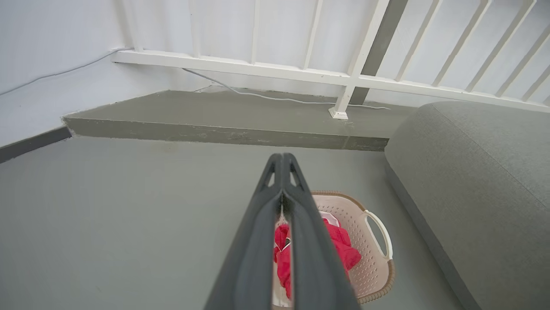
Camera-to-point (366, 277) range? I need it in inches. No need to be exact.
It's roughly 17 inches from the lens.

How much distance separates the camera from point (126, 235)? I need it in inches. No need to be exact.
Maybe 20 inches.

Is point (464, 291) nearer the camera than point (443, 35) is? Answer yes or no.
Yes.

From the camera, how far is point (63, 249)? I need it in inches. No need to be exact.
I'd say 18 inches.

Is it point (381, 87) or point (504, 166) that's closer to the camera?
The closer one is point (504, 166).

